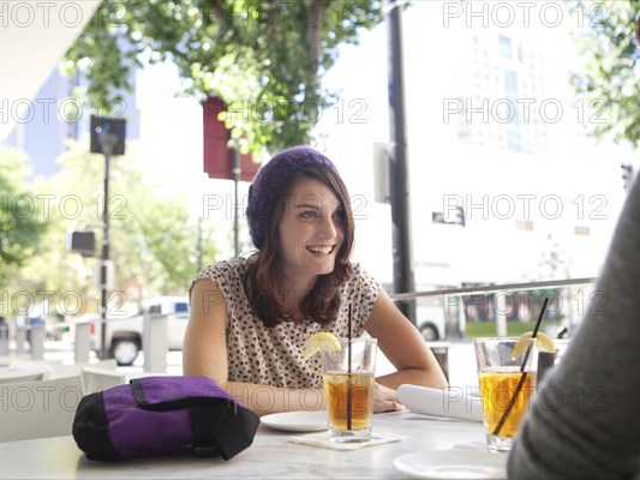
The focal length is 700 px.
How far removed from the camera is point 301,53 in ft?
17.4

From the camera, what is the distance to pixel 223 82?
223 inches

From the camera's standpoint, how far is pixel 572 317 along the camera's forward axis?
324 centimetres

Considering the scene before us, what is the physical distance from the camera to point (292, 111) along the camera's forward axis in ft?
17.2

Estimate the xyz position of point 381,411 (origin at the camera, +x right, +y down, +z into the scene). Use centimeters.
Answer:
(14, 40, 164)

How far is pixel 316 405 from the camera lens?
5.90 ft

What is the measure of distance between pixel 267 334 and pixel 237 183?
10.8 ft

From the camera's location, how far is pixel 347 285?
7.75 ft

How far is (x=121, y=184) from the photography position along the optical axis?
25.5 m

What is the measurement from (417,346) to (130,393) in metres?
1.23

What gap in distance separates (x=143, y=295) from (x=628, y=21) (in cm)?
2768

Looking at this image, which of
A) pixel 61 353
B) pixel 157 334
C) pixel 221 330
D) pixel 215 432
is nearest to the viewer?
pixel 215 432

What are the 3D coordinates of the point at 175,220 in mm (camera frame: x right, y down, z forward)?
(-5550, -763, 27020)

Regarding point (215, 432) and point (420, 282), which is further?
point (420, 282)

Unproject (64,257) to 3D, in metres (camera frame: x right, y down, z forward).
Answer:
(-9.52, 0.65, 26.10)

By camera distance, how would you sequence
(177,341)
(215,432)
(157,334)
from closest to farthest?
1. (215,432)
2. (157,334)
3. (177,341)

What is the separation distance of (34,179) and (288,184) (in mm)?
25530

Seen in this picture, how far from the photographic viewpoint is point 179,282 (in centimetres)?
2715

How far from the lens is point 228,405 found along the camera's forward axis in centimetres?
112

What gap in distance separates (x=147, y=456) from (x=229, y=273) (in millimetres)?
1181

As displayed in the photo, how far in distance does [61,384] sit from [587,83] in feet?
17.5

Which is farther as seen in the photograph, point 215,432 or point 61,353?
point 61,353

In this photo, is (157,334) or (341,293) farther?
(157,334)
